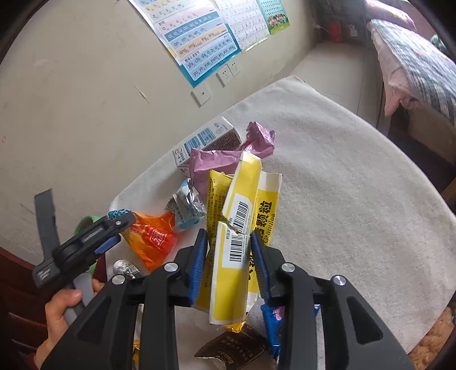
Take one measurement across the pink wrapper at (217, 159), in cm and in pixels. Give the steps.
True span ≈ 13.2 cm
Edge pixels: (190, 176), (267, 130)
Apparent span = sqrt((267 - 190)^2 + (176 - 130)^2) = 90 px
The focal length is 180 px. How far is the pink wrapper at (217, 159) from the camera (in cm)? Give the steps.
Depth = focal length * true span / apparent span = 180 * 13.2 / 90 = 26.4 cm
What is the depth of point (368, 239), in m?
0.147
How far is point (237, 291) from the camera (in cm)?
9.5
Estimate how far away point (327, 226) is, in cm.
17.8
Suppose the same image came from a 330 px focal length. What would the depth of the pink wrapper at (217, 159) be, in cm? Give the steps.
Depth = focal length * true span / apparent span = 330 * 13.2 / 90 = 48.4 cm
